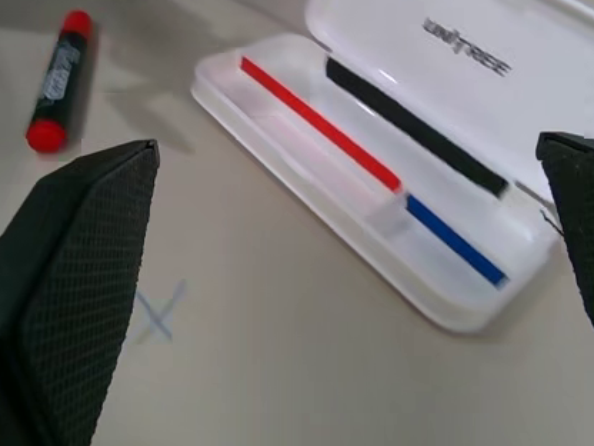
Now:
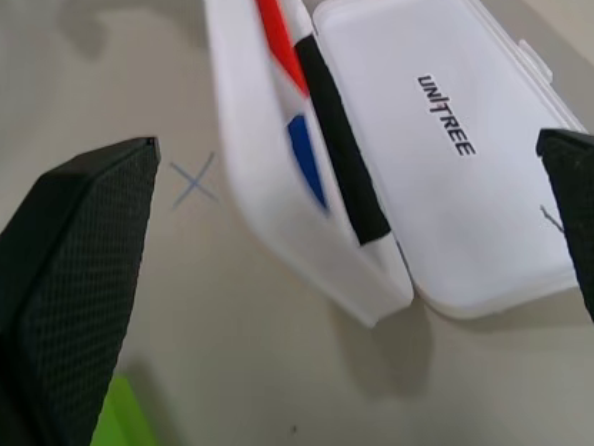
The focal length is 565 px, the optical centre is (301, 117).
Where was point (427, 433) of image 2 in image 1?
out of view
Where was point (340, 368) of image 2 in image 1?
out of view
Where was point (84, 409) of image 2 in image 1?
on the gripper
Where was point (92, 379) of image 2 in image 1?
on the gripper
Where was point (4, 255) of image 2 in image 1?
on the gripper
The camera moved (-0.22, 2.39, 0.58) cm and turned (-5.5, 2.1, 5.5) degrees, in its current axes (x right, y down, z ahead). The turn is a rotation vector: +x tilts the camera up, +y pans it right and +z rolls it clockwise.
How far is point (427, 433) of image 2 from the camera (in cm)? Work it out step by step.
Match in image 1: out of view, so can't triangulate
Estimated depth ≈ 16.3 cm
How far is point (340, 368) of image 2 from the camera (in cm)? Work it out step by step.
Match in image 1: out of view, so can't triangulate
Estimated depth ≈ 17.5 cm
